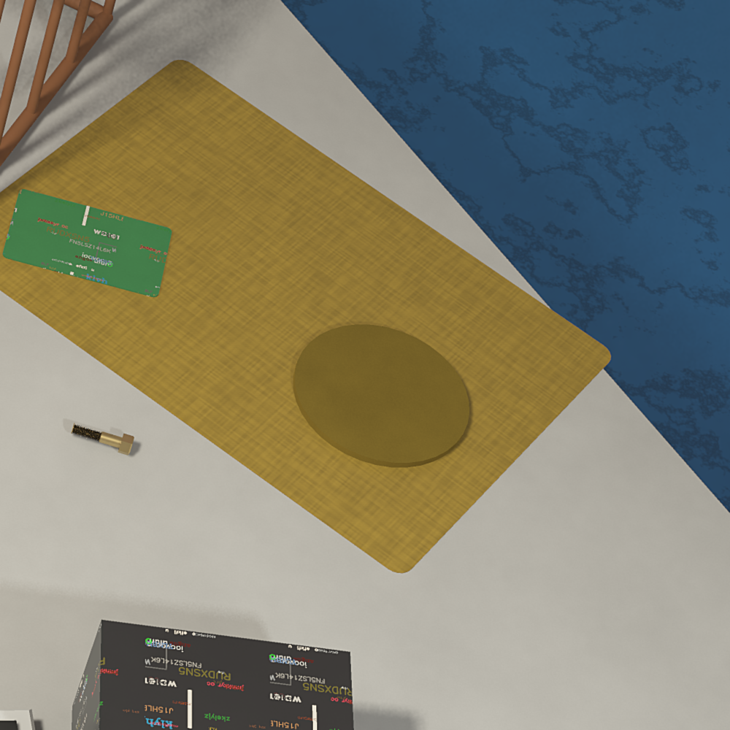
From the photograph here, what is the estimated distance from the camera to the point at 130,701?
53.49 inches

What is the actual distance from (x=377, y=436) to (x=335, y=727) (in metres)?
0.253

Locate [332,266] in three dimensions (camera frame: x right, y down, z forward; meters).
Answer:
(-0.018, -0.055, 1.678)

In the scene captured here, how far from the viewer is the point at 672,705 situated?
1.535 m

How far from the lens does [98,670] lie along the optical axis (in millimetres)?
1373

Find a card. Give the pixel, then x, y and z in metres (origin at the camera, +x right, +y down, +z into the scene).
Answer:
(87, 243), at (-0.150, -0.066, 1.638)

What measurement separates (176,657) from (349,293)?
0.342 meters

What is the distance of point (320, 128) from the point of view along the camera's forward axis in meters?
1.750

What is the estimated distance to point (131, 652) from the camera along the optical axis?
1377 mm

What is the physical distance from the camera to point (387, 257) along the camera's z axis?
169.4cm

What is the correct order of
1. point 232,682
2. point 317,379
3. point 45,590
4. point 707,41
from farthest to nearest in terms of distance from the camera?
point 707,41, point 317,379, point 45,590, point 232,682

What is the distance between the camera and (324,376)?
5.300 feet

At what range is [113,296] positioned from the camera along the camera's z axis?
1.618 meters

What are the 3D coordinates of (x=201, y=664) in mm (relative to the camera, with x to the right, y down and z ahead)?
(-75, 137, 1383)

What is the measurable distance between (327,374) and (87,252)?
0.146 m

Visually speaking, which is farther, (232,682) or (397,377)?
(397,377)

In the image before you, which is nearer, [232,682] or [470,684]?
[232,682]

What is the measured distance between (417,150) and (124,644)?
1587 mm
